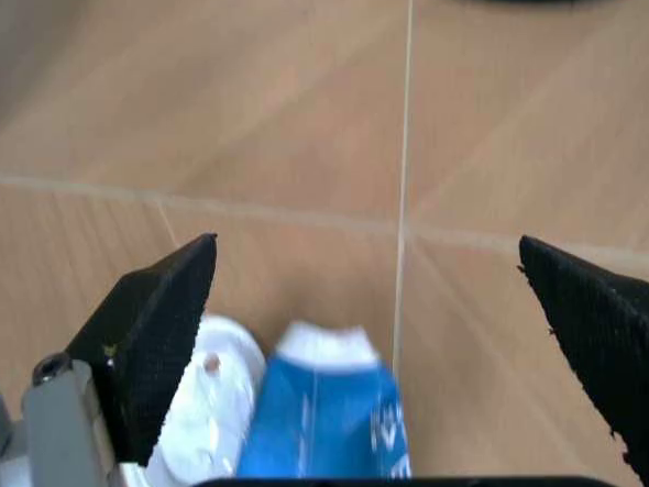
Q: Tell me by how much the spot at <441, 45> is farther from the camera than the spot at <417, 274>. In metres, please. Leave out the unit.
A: 0.084
